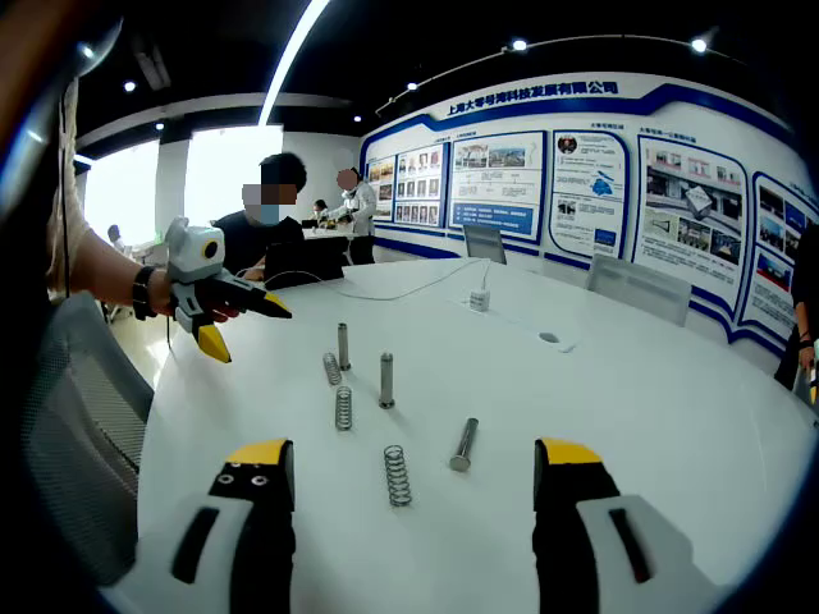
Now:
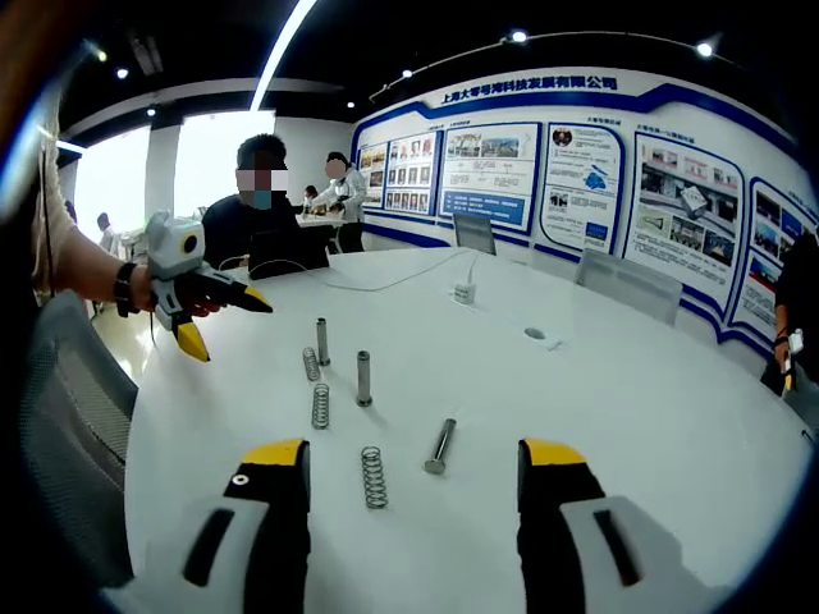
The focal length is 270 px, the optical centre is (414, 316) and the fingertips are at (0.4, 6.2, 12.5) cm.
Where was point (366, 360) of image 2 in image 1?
[389, 362]
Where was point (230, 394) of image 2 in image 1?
[249, 397]
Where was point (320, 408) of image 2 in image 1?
[343, 410]
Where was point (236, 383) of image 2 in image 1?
[255, 386]
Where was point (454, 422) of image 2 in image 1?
[477, 421]
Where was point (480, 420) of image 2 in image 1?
[499, 420]
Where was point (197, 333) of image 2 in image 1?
[218, 334]
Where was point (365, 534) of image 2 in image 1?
[387, 532]
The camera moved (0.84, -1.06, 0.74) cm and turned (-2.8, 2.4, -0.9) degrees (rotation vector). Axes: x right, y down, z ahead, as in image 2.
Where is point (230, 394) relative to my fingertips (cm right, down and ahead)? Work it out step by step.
Same point in image 1: (249, 397)
Lens distortion: too large to triangulate
Estimated depth ≈ 23.3 cm
Right of the camera ≈ -19.8 cm
Down from the camera ≈ 8.5 cm
Offset = (right, down, depth) - fingertips = (-19.8, 8.5, 23.3) - (0.4, 6.2, 12.5) = (-20.2, 2.3, 10.8) cm
Would closing now pinch that exact spot? no
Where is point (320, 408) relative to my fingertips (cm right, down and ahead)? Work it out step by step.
Same point in image 1: (343, 410)
Lens distortion: too large to triangulate
Estimated depth ≈ 23.5 cm
Right of the camera ≈ -8.9 cm
Down from the camera ≈ 8.8 cm
Offset = (right, down, depth) - fingertips = (-8.9, 8.8, 23.5) - (0.4, 6.2, 12.5) = (-9.3, 2.6, 11.0) cm
Would closing now pinch that exact spot? no
